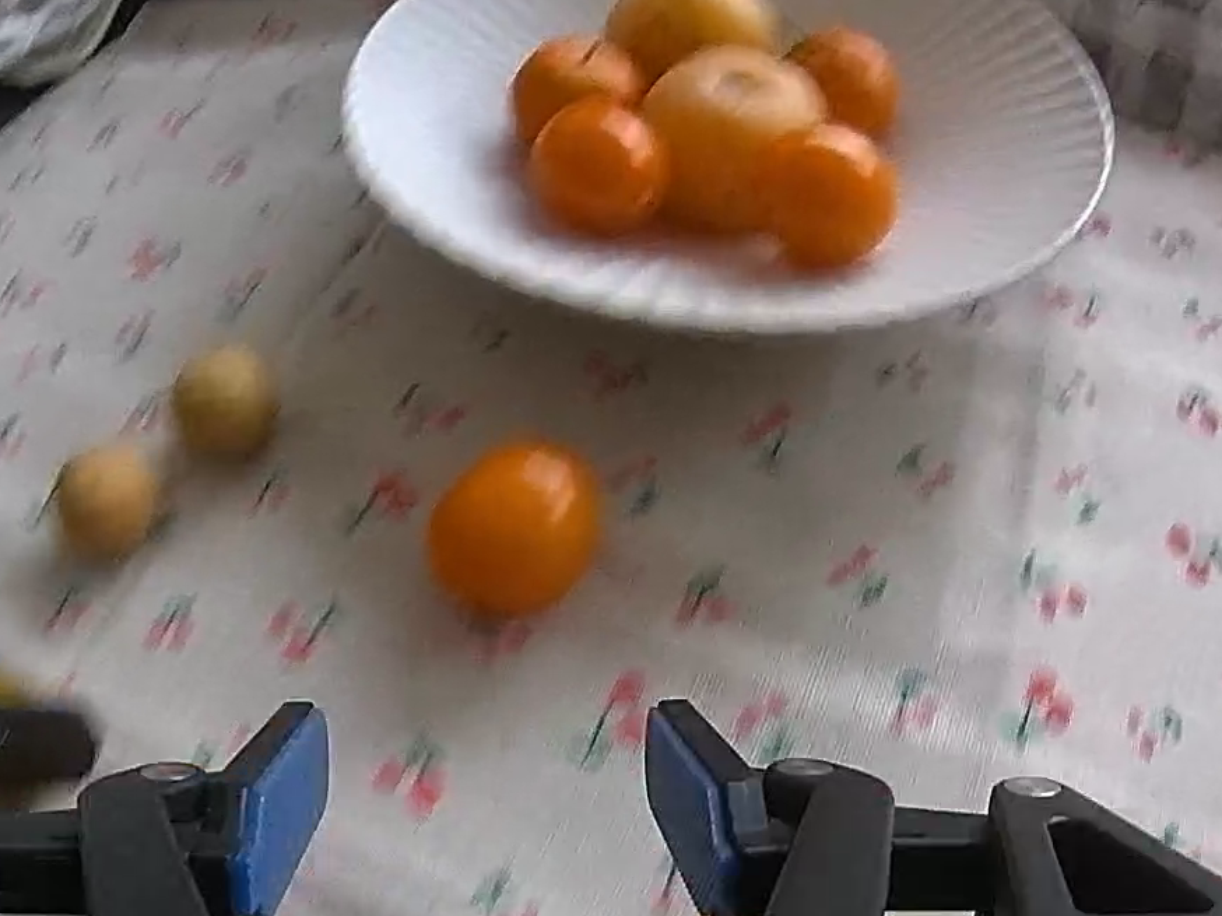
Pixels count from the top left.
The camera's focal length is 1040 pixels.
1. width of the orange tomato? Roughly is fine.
About 0.04 m
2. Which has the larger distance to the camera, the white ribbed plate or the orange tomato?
The white ribbed plate
